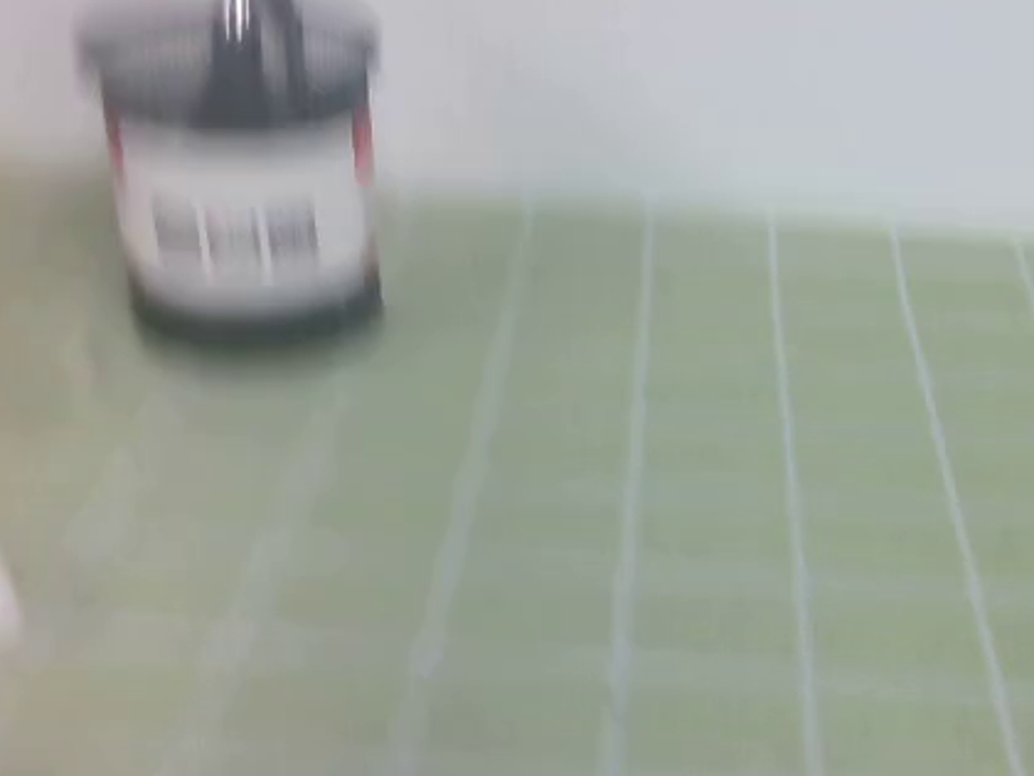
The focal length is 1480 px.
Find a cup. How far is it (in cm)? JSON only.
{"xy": [240, 156], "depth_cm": 44.3}
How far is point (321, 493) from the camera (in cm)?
39.4
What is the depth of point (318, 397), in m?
0.429
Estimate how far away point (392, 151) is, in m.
0.603
